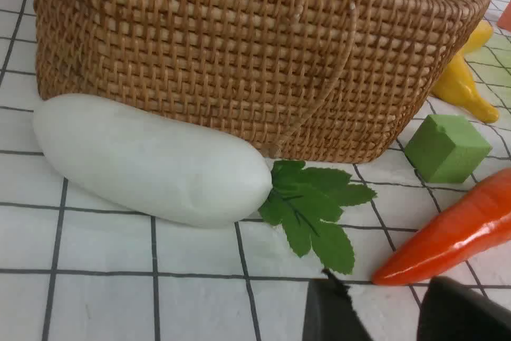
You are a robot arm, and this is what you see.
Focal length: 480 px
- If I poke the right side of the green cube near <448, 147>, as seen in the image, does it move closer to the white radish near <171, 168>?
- Yes
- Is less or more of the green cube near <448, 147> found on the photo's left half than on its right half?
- Less
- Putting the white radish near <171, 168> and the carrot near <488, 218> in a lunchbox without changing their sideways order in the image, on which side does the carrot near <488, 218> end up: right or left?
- Right
